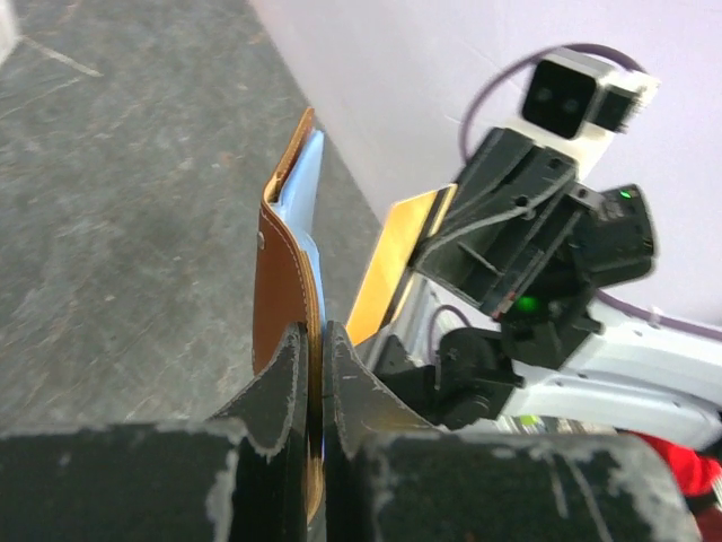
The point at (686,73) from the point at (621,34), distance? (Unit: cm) 8.9cm
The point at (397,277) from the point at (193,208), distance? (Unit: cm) 24.5cm
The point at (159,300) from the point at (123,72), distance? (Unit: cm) 20.1cm
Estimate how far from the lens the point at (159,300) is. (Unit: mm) 343mm
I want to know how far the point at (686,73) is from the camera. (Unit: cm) 60.1cm
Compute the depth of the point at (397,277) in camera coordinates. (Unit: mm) 232mm
